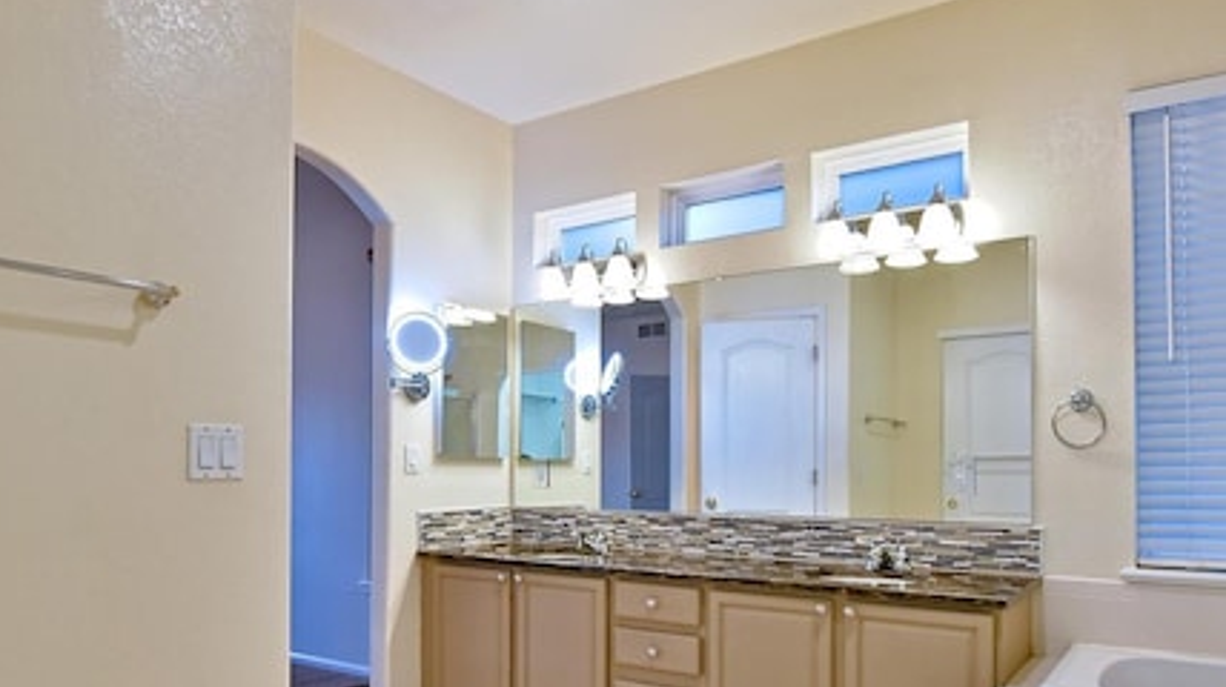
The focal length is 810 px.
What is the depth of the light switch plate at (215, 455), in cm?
175.8
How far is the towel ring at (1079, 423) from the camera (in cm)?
260.7
